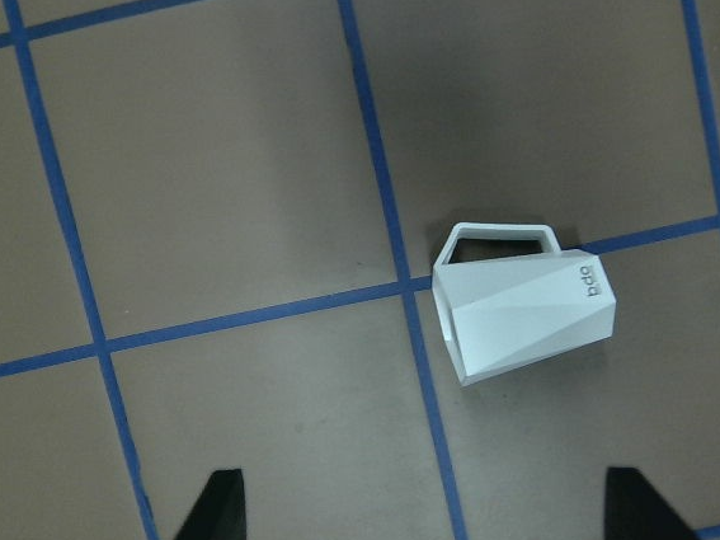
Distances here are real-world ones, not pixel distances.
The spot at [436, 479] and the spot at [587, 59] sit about 33.3cm from each other.
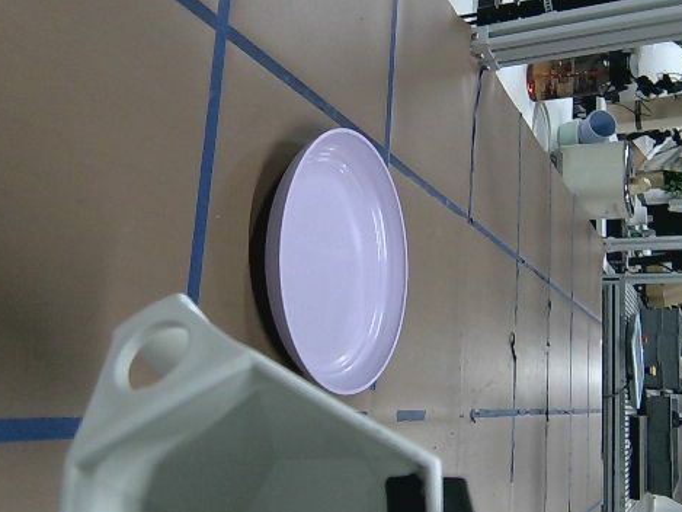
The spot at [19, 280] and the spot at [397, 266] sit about 34.7cm from each other.
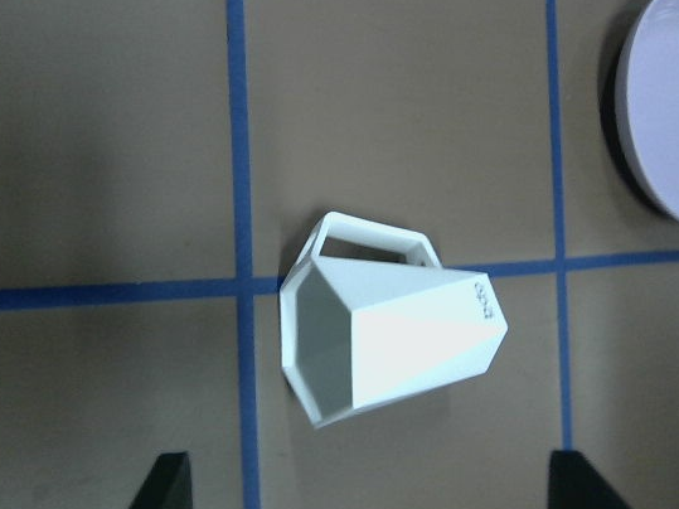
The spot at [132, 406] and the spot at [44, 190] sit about 11.3cm from each other.
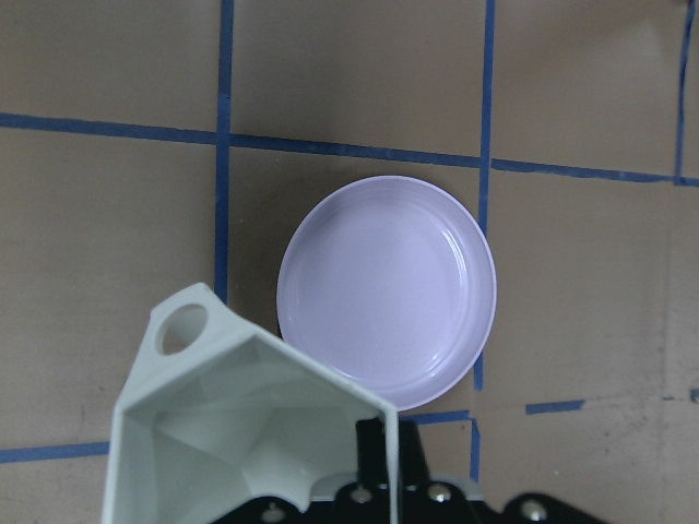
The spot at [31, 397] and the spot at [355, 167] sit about 30.4cm from each other.
